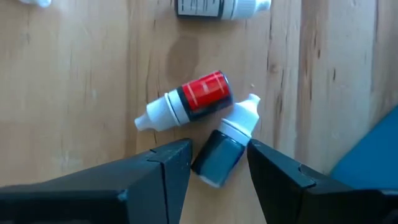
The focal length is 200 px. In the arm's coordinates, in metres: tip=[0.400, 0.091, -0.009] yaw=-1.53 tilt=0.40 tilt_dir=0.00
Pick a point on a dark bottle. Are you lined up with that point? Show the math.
Dark bottle: at (227, 147)
Where the gripper would land: (222, 146)
Gap right in the picture ≈ 0.000 m
Gap up in the picture ≈ 0.001 m
Picture right, in the arm's axes = (cos(yaw), sin(yaw)) = (cos(-1.53), sin(-1.53)) = (0.041, -0.999)
Picture up, in the arm's axes = (-sin(yaw), cos(yaw)) = (0.999, 0.041)
Move = gap right × picture right + gap up × picture up = 0.000 × (0.041, -0.999) + 0.001 × (0.999, 0.041) = (0.001, 0.000) m
New position = tip + move = (0.400, 0.091) + (0.001, 0.000) = (0.401, 0.091) m
Length of the move = √(0.001² + 0.000²) = 0.001 m
Lined up (within 0.02 m)? 0.001 < 0.02, so yes
